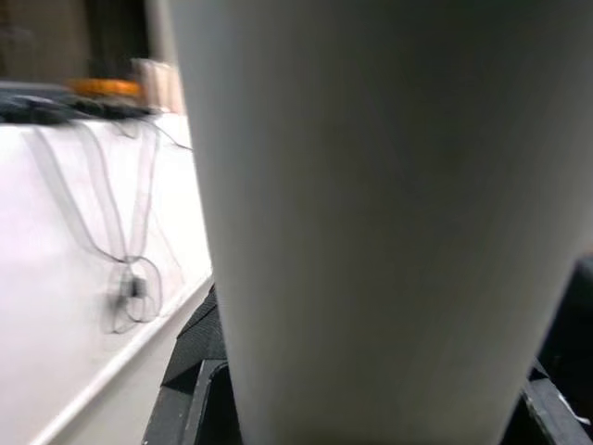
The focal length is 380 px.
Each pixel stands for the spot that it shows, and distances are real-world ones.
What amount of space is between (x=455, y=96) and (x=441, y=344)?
0.122 ft

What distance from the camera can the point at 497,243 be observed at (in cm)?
5.4

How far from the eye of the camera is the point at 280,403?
0.226 feet

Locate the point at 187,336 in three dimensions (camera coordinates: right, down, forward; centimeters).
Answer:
(-2.4, 2.7, 8.5)

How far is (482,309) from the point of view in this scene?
0.06 meters

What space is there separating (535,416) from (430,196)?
0.177 ft

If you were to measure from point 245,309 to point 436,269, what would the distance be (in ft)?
0.11

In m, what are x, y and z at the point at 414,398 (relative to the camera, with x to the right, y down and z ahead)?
(0.020, 0.030, 0.064)

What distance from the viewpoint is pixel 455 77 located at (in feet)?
0.16

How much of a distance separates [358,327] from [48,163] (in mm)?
1013

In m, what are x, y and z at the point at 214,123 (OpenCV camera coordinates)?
(-0.012, -0.014, 0.057)

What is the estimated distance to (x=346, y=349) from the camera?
6.1 cm

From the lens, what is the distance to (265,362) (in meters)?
0.07

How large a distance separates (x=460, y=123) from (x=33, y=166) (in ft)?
3.29

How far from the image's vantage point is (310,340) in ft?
0.20

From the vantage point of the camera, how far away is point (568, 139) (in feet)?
0.17

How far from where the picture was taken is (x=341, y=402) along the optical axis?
0.07 meters
